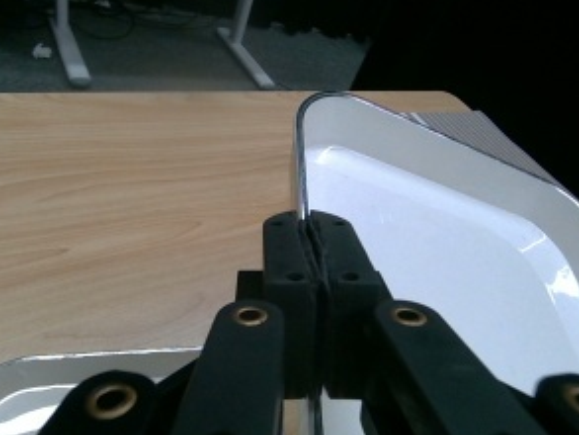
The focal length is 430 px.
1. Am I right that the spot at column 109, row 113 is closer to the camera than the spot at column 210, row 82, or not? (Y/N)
Y.
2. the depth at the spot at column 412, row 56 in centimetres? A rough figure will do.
147 cm.
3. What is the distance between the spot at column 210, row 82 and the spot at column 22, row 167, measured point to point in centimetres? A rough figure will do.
148 cm.
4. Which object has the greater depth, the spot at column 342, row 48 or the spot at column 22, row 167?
The spot at column 342, row 48.
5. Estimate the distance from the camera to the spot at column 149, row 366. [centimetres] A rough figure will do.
23 cm.
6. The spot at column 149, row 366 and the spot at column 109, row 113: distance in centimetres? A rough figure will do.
25 cm.
